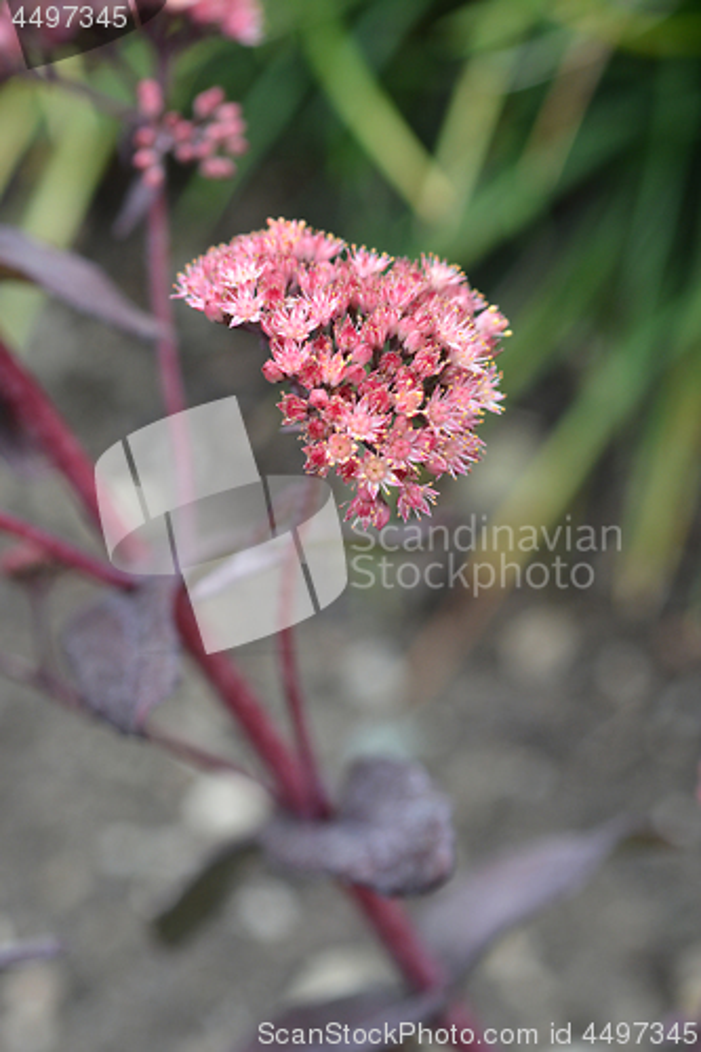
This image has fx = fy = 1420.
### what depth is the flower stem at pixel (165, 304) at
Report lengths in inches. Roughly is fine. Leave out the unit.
13

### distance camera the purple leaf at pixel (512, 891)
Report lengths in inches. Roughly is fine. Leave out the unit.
15

